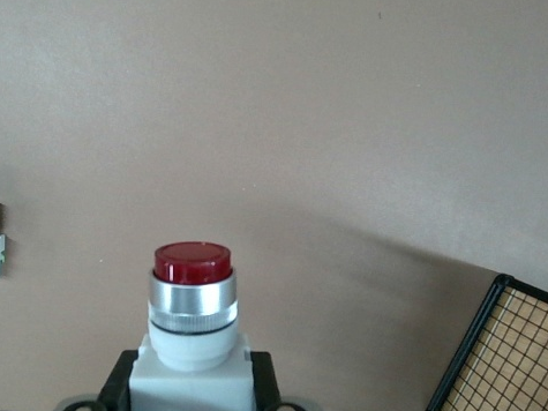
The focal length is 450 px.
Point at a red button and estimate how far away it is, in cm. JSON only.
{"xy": [187, 263], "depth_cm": 13.0}
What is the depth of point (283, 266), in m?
0.40
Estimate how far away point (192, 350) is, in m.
0.13
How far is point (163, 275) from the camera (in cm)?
13.3
